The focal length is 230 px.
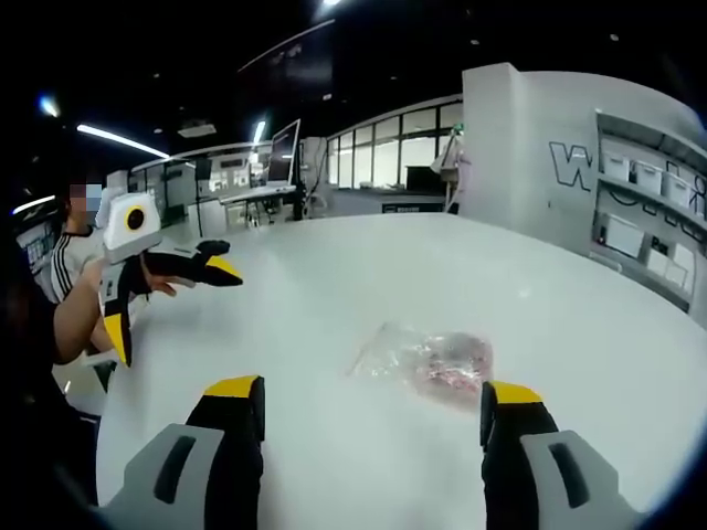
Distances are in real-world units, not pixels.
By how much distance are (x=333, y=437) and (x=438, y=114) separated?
421.5 centimetres

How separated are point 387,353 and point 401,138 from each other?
177.86 inches

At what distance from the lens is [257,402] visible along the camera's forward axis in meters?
0.085

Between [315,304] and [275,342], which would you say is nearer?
[275,342]

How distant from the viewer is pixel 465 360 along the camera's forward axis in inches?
6.96

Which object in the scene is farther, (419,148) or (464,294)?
(419,148)

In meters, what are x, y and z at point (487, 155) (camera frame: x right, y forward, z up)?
(1.335, 2.099, 1.353)

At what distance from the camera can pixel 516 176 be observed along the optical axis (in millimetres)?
1953

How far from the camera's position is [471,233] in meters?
0.763

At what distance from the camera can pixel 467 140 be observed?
7.300ft

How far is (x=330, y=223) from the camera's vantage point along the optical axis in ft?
2.760

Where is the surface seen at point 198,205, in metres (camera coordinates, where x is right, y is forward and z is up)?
(-2.627, 2.803, 1.096)

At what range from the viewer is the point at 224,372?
0.572 ft

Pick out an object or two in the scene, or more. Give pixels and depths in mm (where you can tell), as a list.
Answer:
- resealable bag (429, 359): 209 mm
- seated person (69, 260)
- white table (574, 298)

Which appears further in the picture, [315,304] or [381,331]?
[315,304]

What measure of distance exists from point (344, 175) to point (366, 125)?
4.342ft

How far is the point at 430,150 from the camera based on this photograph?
3.420m

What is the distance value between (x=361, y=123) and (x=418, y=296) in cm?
526.5
